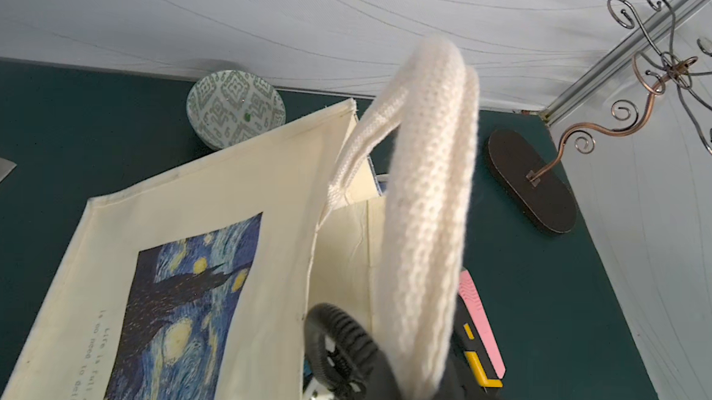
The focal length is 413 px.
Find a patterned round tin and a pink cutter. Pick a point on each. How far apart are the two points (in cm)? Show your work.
Patterned round tin: at (235, 107), depth ≈ 55.5 cm
Pink cutter: at (482, 326), depth ≈ 58.1 cm
Difference across the image ≈ 44.3 cm
Depth difference = 58.1 − 55.5 = 2.6 cm
Total distance = √(difference across the image² + depth difference²) = √(44.3² + 2.6²) = 44.4 cm
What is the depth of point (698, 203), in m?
0.699
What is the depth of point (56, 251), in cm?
42.2
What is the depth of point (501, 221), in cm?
71.3
